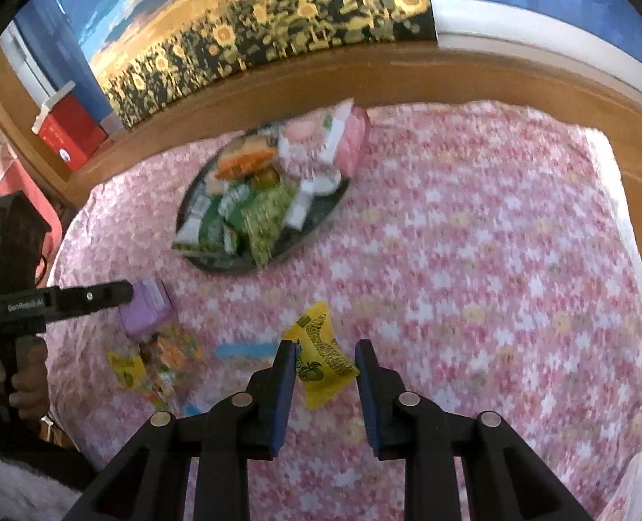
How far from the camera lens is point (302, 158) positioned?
0.188 meters

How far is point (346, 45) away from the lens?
0.211 m

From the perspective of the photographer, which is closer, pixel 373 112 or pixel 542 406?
pixel 542 406

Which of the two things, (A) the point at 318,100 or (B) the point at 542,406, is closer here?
(B) the point at 542,406

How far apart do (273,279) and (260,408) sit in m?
0.112

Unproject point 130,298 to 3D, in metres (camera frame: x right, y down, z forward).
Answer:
(-0.156, 0.028, 0.181)

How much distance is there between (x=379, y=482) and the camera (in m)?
0.096

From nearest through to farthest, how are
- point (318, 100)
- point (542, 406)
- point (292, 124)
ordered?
1. point (542, 406)
2. point (292, 124)
3. point (318, 100)

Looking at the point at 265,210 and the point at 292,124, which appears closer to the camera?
the point at 265,210

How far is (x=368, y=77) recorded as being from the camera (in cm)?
20.1

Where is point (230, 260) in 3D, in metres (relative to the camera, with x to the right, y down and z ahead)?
(-0.066, -0.001, 0.190)

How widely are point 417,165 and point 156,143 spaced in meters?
0.357

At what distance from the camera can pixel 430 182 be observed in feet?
0.611

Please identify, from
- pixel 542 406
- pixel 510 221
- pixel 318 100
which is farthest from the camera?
pixel 318 100

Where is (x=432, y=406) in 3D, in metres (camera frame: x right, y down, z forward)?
(0.035, 0.045, 0.071)

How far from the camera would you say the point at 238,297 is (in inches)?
7.09

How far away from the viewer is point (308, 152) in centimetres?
18.4

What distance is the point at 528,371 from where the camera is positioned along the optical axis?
0.325 feet

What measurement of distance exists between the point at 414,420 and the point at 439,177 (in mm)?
176

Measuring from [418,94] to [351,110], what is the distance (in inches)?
3.18

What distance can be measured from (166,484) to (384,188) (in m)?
0.207

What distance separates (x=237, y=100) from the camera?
25.0 cm

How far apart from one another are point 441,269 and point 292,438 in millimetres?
127
